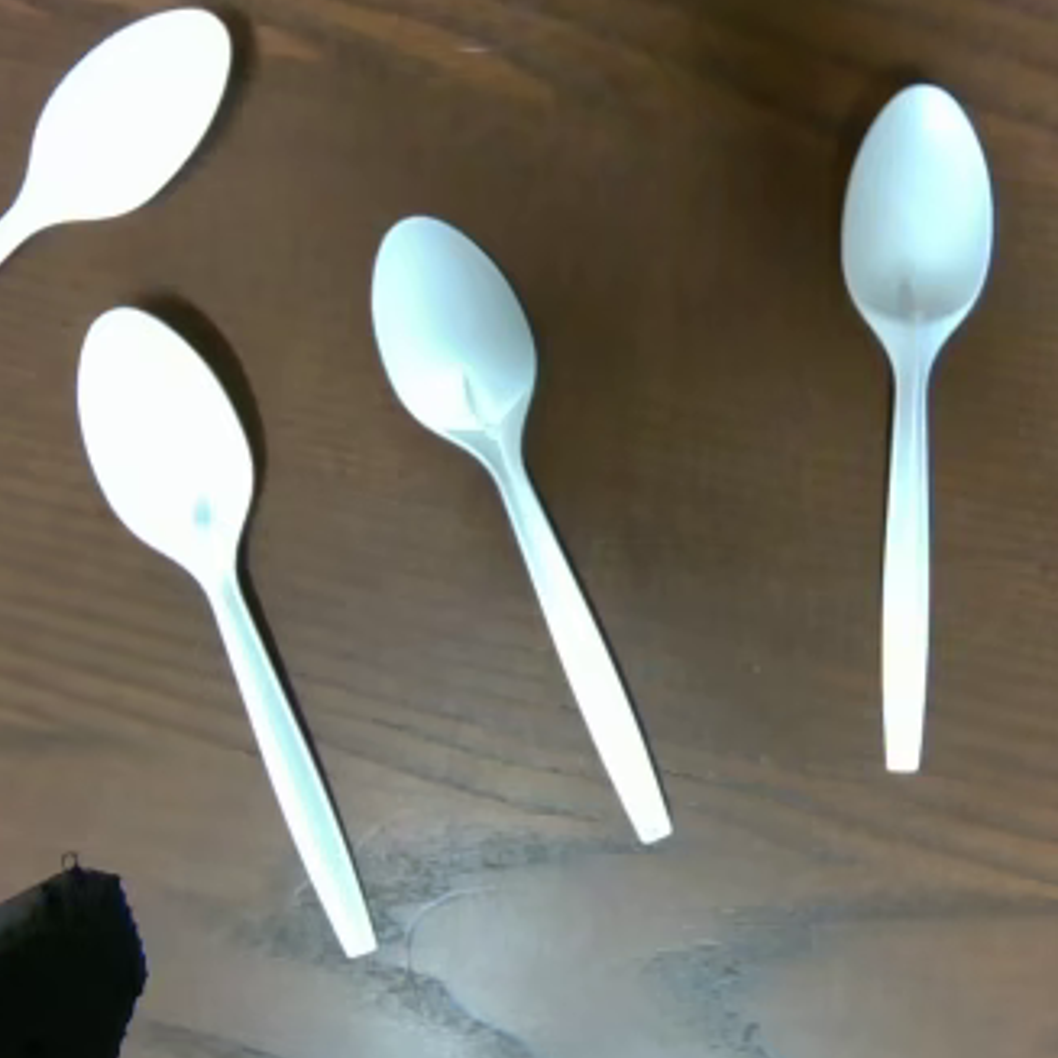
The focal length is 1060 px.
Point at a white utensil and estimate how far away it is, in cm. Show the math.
Pixel: (451, 318)
Endpoints: (406, 220), (653, 839)
Size in the image = √((653 − 406)² + (839 − 220)²) = 666 px
Real size ≈ 16.9 cm
Distance = focal length × real size ÷ size in the image = 1060 × 16.9 ÷ 666 = 26.9 cm
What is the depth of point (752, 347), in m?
0.269
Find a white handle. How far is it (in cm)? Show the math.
Pixel: (286, 749)
Endpoints: (219, 584), (363, 952)
Size in the image = √((363 − 219)² + (952 − 584)²) = 395 px
Real size ≈ 9.9 cm
Distance = focal length × real size ÷ size in the image = 1060 × 9.9 ÷ 395 = 26.6 cm
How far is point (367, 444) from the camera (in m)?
0.267
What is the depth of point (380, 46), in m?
0.271
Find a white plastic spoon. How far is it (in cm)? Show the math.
Pixel: (917, 205)
Endpoints: (917, 85), (917, 768)
Size in the image = 768 − 85 = 683 px
Real size ≈ 16.9 cm
Distance = focal length × real size ÷ size in the image = 1060 × 16.9 ÷ 683 = 26.2 cm
